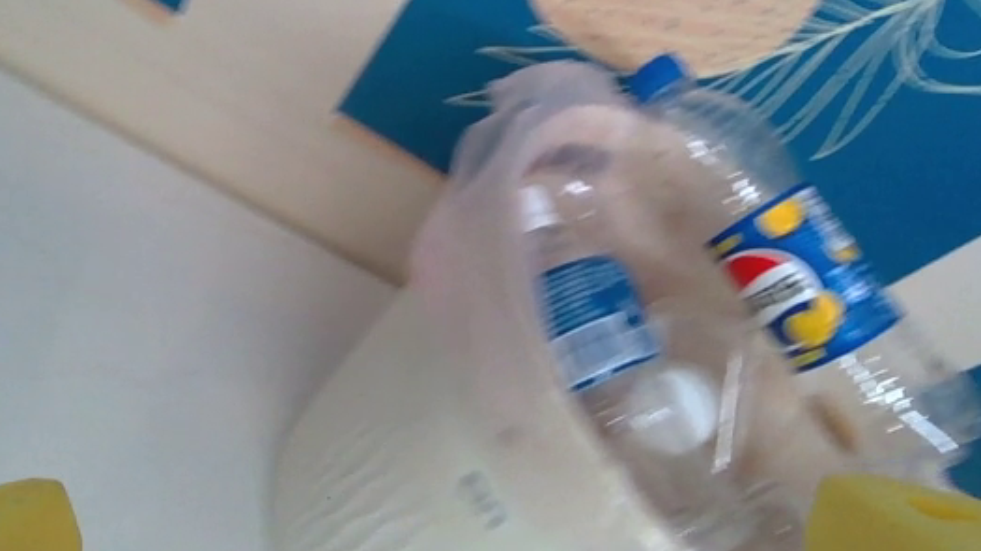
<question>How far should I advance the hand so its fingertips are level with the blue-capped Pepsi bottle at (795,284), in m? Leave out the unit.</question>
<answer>0.231</answer>
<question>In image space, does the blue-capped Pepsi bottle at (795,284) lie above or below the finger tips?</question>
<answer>above</answer>
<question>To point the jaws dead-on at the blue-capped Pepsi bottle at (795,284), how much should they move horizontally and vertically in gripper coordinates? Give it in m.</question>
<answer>right by 0.167; down by 0.094</answer>
